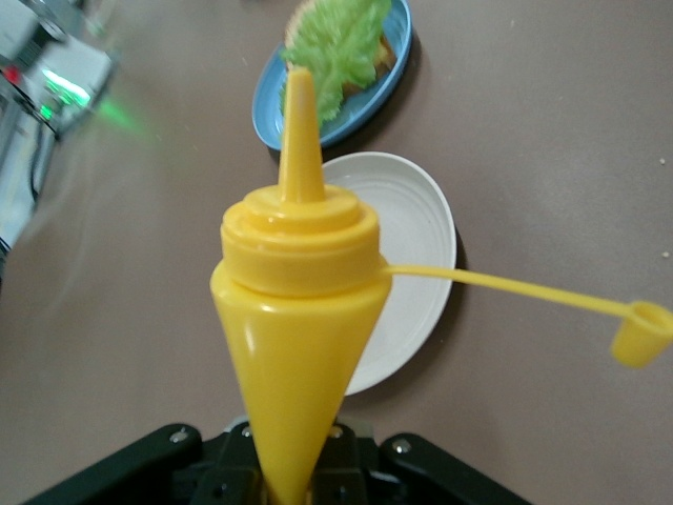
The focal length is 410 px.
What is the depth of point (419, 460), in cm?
10.3
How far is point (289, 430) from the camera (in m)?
0.096
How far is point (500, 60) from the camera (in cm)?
32.8
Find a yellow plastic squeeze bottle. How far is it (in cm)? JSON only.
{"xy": [300, 283], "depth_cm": 8.5}
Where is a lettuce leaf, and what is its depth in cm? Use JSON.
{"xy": [334, 42], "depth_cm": 40.2}
